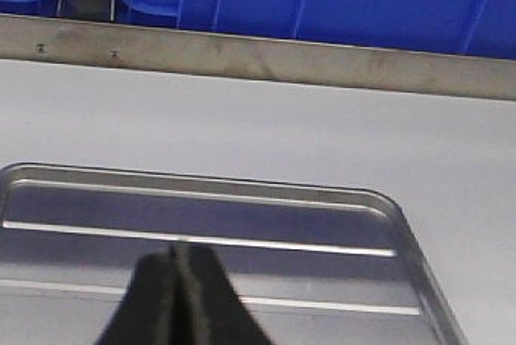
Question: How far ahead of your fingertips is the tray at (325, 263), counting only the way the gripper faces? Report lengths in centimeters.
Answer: about 24.8 cm

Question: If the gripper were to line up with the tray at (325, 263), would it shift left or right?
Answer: right

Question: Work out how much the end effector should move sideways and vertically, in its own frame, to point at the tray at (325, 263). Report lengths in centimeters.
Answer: 8.2 cm to the right, 15.0 cm down

